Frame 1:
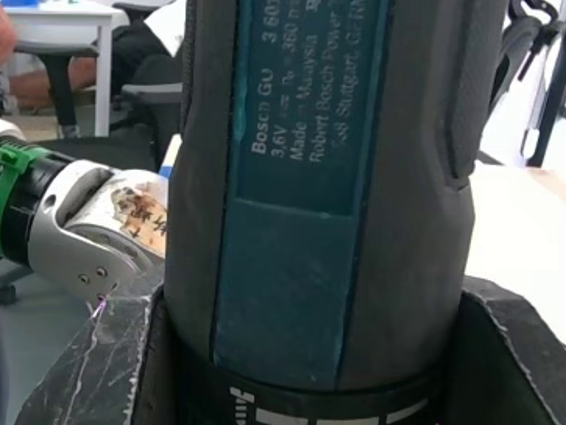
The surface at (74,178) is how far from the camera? about 258 millimeters
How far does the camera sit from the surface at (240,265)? about 67 millimeters
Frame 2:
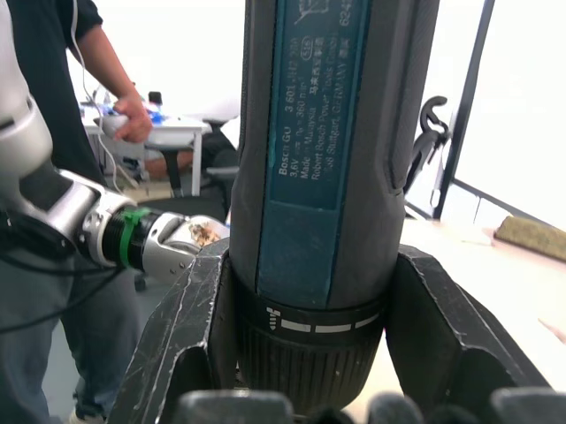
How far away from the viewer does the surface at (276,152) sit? about 64 millimeters
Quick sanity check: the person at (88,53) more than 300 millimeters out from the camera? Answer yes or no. yes
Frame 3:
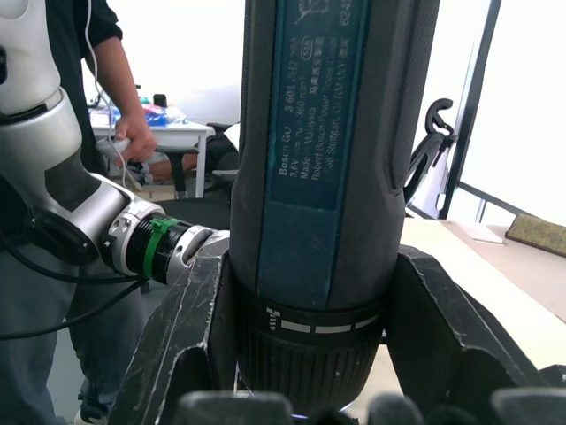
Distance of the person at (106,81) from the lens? about 761 millimeters
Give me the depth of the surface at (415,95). about 62 millimeters
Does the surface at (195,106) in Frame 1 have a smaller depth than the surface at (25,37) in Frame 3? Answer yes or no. yes
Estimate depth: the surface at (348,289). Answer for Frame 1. about 66 millimeters
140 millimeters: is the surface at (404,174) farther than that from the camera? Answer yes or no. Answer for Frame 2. no
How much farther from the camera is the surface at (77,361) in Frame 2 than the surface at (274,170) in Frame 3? 794 millimeters
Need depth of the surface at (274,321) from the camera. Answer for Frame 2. about 74 millimeters
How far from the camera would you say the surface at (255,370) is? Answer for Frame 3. about 83 millimeters
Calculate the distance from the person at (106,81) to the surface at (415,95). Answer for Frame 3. about 853 millimeters
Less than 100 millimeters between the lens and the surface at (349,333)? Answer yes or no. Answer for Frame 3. yes
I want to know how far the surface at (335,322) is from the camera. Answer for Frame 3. about 72 millimeters
